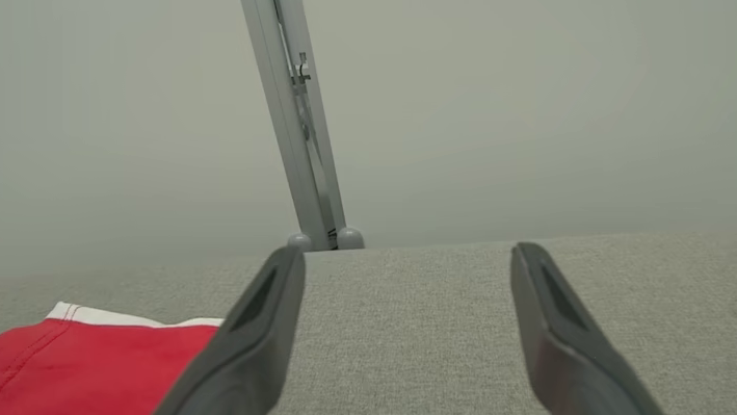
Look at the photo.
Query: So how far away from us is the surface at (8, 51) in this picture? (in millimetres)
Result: Measured from the camera, the surface at (8, 51) is 741 mm away.
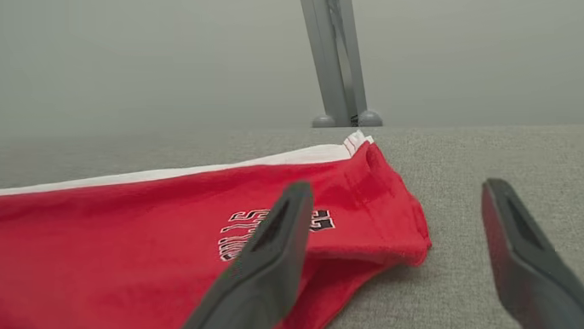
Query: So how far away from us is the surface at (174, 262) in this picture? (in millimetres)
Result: Measured from the camera, the surface at (174, 262) is 235 mm away.
